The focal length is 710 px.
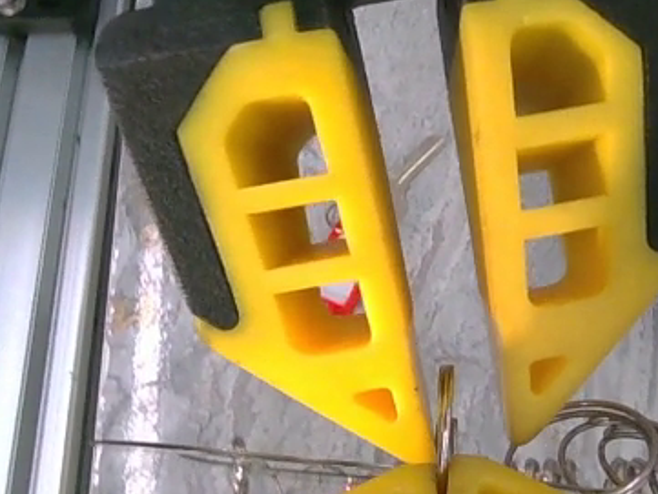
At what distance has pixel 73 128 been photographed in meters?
0.324

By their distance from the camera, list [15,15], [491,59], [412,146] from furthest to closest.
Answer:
[15,15], [412,146], [491,59]

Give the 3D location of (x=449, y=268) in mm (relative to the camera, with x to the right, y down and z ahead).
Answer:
(49, 9, 285)

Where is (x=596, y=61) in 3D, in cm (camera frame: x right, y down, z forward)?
(3.1, -2.1, 7.7)

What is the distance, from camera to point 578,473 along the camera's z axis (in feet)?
0.830

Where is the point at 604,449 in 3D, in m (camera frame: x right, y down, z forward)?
(0.097, 0.072, 0.242)

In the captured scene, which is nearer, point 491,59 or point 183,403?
point 491,59

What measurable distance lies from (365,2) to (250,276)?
0.061 meters

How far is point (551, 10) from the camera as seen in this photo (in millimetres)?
75

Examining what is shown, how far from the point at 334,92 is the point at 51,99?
28.2cm

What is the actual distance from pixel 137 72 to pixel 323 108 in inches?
0.81

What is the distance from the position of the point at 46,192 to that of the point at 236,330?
247 millimetres

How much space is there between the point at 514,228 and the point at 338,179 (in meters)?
0.022

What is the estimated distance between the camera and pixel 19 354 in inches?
11.36

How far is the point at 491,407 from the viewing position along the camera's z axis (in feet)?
0.867

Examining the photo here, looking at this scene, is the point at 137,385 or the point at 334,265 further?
the point at 137,385

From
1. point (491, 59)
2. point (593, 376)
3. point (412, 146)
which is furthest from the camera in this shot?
point (412, 146)

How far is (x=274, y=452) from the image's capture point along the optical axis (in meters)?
0.265

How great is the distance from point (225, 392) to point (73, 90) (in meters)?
0.155

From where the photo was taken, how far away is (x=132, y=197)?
307 millimetres

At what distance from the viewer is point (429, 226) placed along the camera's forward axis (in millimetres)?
292

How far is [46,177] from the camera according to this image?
31.6 centimetres

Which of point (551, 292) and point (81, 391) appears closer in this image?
point (551, 292)
